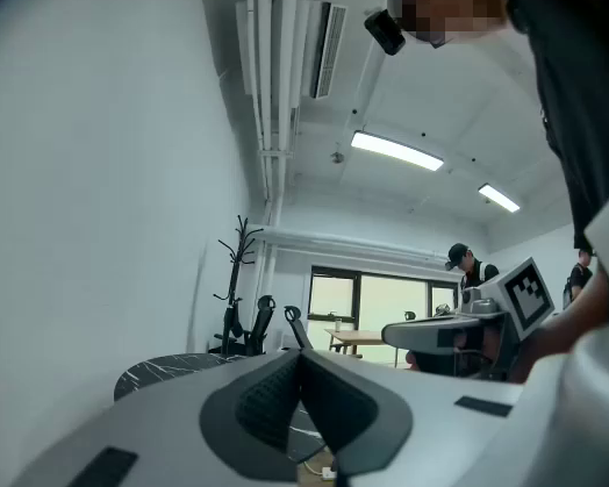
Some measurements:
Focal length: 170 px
Where in the image do you see any table, and how far from the camera (in centimetres)? [160, 370], 44 centimeters
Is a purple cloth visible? no
